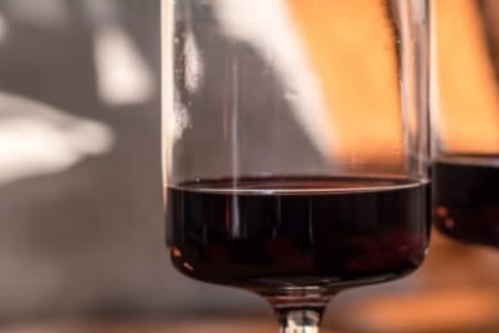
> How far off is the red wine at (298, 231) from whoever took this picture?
79.7 cm.
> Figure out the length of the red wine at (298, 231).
I'd put the red wine at (298, 231) at 8.0 cm.
